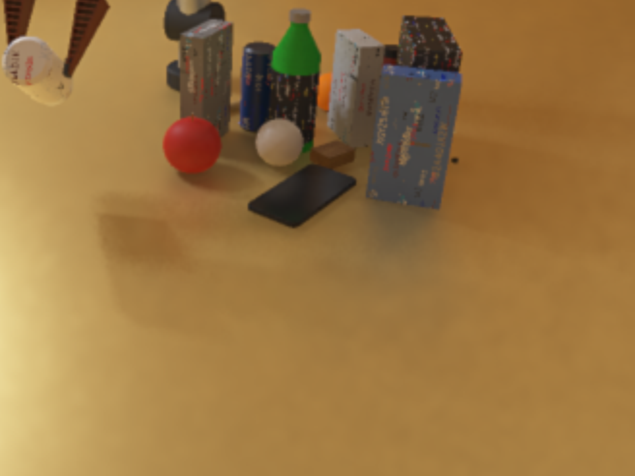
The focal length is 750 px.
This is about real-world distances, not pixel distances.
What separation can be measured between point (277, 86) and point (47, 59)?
1.153 ft

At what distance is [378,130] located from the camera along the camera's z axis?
0.964 metres

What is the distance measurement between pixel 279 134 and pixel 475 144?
33.7 cm

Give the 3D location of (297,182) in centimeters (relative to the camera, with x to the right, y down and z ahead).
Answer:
(-2.7, -7.5, 101.9)

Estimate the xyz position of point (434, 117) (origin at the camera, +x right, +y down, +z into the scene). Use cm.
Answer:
(14.3, -15.0, 94.3)

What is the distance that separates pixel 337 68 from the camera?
3.756 ft

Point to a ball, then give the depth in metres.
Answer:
(279, 142), 1.032 metres

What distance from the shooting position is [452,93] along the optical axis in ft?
3.032

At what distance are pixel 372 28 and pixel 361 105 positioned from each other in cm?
67.6

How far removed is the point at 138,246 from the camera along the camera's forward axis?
2.836 feet

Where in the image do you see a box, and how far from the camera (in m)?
(208,74), 1.039 m

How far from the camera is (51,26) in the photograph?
5.164ft

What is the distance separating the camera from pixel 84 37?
87.2 cm

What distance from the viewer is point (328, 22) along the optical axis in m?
1.742

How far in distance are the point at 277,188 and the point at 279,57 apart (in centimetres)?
19.5

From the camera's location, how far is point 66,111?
3.872ft

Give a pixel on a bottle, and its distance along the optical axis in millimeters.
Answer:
(297,78), 1051 millimeters
